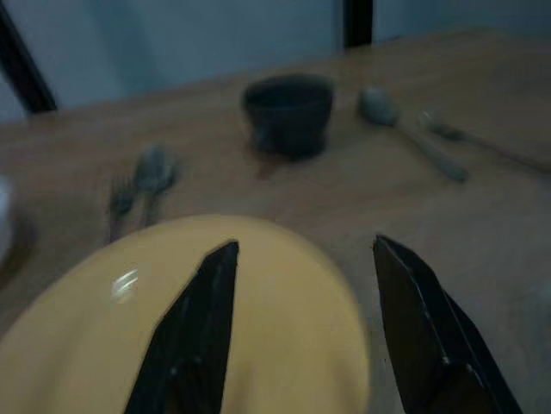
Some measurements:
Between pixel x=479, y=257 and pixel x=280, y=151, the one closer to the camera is pixel x=479, y=257.
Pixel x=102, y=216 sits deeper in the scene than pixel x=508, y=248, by 3 in.
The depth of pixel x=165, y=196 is 13 in.
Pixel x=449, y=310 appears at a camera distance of 3 in.
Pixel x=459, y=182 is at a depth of 11 in.
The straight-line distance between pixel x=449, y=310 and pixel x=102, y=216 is 12 in.
